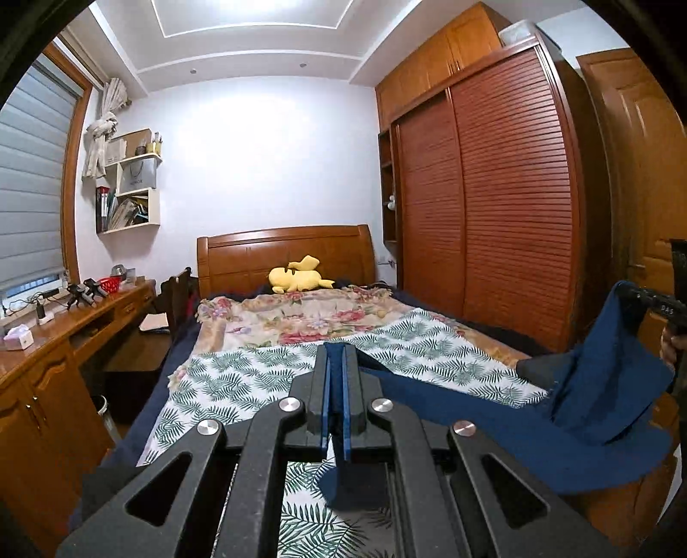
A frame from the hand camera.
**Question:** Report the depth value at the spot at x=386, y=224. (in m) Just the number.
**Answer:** 2.18

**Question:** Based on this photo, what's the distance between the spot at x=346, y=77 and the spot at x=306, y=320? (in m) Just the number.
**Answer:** 2.13

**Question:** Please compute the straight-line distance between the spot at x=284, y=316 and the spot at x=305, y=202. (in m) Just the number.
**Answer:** 0.97

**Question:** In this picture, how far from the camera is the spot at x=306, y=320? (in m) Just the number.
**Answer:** 1.45

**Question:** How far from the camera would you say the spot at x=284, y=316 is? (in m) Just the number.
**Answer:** 1.53

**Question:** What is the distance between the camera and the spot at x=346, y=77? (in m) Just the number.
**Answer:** 1.83

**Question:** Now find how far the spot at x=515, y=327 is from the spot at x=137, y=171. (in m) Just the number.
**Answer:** 2.46

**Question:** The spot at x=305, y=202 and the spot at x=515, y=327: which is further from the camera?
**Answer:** spot at x=305, y=202

